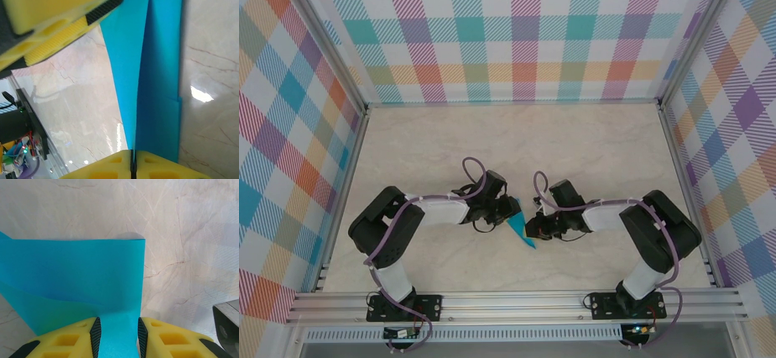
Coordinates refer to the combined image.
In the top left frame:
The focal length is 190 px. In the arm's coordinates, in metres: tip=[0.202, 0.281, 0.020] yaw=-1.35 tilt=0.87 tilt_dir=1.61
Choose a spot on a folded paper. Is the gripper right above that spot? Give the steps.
Folded paper: at (142, 70)
Spot straight below the gripper: (151, 149)
Error right in the picture ≈ -0.003 m
Error up in the picture ≈ 0.044 m
Picture right, in the arm's axes = (cos(yaw), sin(yaw)) = (cos(-1.35), sin(-1.35)) = (0.219, -0.976)
Picture up, in the arm's axes = (-sin(yaw), cos(yaw)) = (0.976, 0.219)
Move = error right * picture right + error up * picture up = -0.003 * (0.219, -0.976) + 0.044 * (0.976, 0.219) = (0.042, 0.013) m
New position = tip + move = (0.202, 0.281) + (0.042, 0.013) = (0.244, 0.294) m
Distance to move = sqrt(0.042^2 + 0.013^2) = 0.044 m
Lined up (within 0.02 m)? 0.044 >= 0.02, so no
